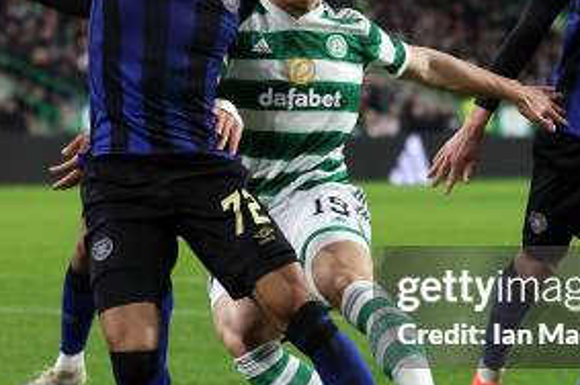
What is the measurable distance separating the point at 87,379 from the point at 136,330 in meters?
3.50

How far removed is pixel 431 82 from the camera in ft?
23.2

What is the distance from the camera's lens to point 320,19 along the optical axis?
724 centimetres

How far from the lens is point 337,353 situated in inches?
248

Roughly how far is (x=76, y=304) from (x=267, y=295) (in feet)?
8.85

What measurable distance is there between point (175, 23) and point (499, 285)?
2.21m

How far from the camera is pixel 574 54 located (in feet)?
25.6

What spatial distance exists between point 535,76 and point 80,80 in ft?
31.9

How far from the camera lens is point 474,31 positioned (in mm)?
41677

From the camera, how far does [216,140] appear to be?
6.55 m

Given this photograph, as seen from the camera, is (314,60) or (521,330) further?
(521,330)

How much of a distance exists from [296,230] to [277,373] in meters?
0.67

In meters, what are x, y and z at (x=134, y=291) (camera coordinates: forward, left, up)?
(6.37, 0.47, -0.30)

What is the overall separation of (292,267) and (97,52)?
35.6 inches

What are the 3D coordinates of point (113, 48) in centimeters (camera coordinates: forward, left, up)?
(645, 54, 44)

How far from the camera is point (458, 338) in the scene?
10.8 m

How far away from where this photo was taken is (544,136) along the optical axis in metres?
7.89

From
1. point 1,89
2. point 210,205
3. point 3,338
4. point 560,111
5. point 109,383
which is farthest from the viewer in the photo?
point 1,89

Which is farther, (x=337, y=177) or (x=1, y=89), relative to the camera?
(x=1, y=89)

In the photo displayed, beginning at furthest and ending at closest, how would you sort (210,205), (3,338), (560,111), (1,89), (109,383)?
1. (1,89)
2. (3,338)
3. (109,383)
4. (560,111)
5. (210,205)

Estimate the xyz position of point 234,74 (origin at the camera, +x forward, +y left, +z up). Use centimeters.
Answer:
(718, 19, 40)

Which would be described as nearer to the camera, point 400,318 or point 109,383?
point 400,318

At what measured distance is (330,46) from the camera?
7.23m
